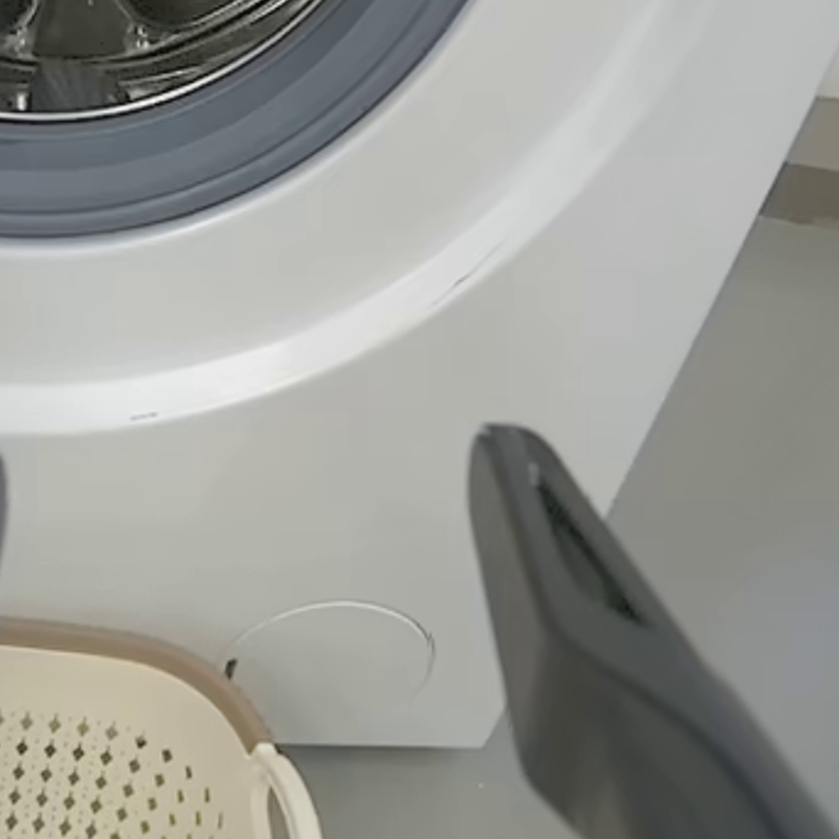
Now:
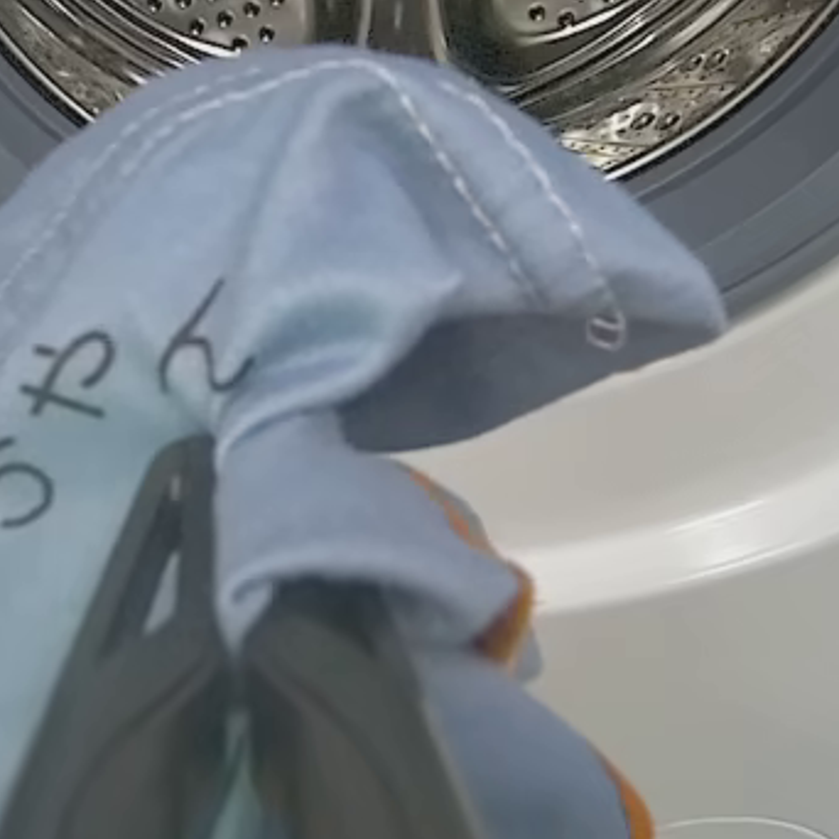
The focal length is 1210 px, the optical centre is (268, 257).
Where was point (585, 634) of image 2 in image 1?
[185, 439]
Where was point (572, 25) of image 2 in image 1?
out of view
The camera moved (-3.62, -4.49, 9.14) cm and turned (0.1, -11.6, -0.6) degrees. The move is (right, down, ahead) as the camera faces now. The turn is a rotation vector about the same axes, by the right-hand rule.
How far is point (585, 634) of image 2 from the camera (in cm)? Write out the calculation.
Match in image 1: (185, 439)
Lens distortion: small
Without the rotation = (185, 439) rotated by (-0.1, 11.6, 0.6) degrees = (429, 443)
Disparity in y = 443 − 634 = -191 px
Pixels from centre = 443 − 257 = 186 px
Depth = (focal length × move down − pixels from centre × move ahead) / disparity = (1210 × (-4.49) − 186 × 9.14) / (-191) = (-5432.9 − 1700.04) / (-191) = -7132.94 / (-191) = 37.3 cm
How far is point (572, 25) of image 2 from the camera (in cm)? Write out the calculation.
Match in image 1: out of view, so can't triangulate
Depth by eye ≈ 60.3 cm
